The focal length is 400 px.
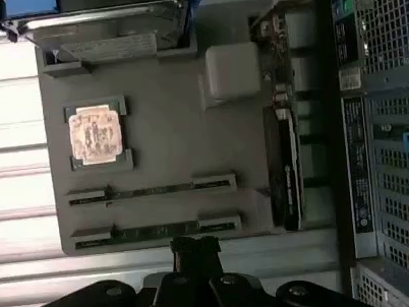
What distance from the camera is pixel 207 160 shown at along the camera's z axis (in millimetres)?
356

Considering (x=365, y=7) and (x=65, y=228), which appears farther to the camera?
(x=65, y=228)

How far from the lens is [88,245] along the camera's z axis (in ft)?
1.092

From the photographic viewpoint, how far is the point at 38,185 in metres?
0.354

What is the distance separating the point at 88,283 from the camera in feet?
1.199

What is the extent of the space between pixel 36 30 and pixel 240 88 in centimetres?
11.5

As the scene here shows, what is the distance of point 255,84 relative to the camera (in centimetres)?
22.0

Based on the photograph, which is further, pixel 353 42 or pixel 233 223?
pixel 233 223

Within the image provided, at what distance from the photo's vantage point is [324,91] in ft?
1.185

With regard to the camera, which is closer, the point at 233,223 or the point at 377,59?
the point at 377,59

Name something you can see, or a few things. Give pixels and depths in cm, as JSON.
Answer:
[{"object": "processor chip", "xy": [96, 134], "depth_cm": 33.4}]

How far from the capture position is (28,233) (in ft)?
1.170

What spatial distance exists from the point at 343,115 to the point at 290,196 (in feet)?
0.352

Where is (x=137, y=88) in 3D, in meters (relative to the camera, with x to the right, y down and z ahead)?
(-0.059, -0.058, 0.346)

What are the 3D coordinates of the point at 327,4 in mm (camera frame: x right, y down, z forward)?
(107, -129, 348)

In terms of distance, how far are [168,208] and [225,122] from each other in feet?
0.297

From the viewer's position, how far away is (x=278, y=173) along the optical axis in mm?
304

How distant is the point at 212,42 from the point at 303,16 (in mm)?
87
